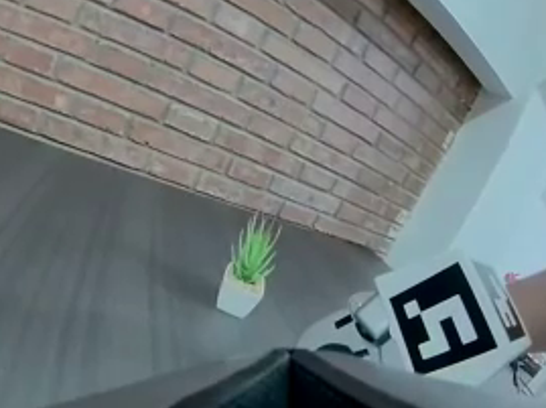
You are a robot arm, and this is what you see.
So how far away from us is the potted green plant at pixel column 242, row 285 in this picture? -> 0.370 meters
